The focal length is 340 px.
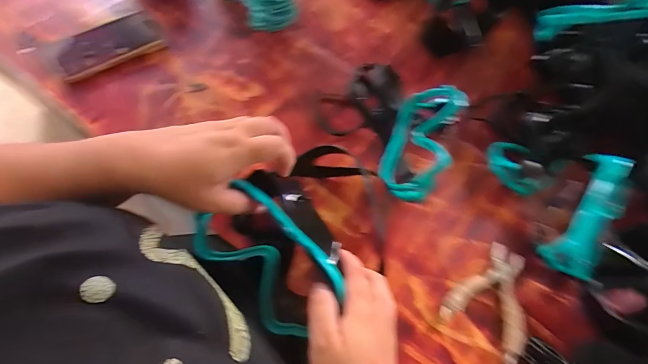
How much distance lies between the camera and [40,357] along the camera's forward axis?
184mm

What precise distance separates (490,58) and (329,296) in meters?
0.469

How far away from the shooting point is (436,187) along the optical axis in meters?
0.446

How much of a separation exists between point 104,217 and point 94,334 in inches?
3.39

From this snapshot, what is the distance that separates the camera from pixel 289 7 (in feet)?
1.720

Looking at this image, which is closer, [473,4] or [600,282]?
[600,282]

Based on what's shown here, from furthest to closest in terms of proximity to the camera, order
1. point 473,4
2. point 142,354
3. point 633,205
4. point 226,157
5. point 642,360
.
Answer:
point 473,4
point 633,205
point 642,360
point 226,157
point 142,354

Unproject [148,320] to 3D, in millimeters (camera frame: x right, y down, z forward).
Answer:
(-116, 91, 222)

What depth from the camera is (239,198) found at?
0.310m

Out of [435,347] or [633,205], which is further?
[633,205]

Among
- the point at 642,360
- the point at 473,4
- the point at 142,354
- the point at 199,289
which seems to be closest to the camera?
the point at 142,354

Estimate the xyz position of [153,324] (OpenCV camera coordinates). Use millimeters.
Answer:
(-112, 94, 223)

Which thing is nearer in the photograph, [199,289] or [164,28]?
[199,289]

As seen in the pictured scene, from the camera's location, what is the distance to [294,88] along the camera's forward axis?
0.490m

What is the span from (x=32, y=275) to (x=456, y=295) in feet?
1.250

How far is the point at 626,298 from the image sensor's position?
372mm

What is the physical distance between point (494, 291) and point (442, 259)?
0.069m

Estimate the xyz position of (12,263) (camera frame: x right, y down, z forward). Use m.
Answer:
(-0.177, 0.046, 0.192)

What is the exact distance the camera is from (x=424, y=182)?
397mm

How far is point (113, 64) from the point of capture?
0.469m

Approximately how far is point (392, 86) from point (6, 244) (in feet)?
1.520

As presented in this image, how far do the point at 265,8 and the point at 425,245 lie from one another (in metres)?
0.418

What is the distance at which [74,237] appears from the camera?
22.2cm
